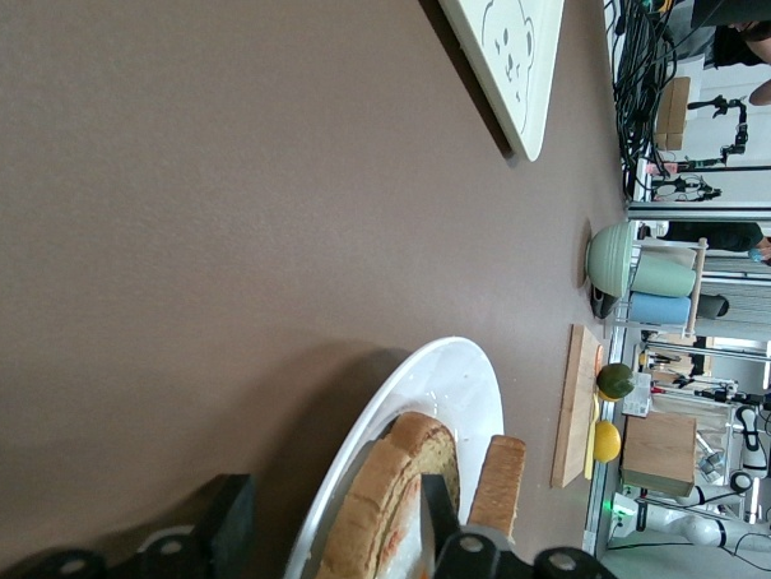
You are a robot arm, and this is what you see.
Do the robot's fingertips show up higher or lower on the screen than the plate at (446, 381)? lower
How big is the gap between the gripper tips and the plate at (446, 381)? 9.7 cm
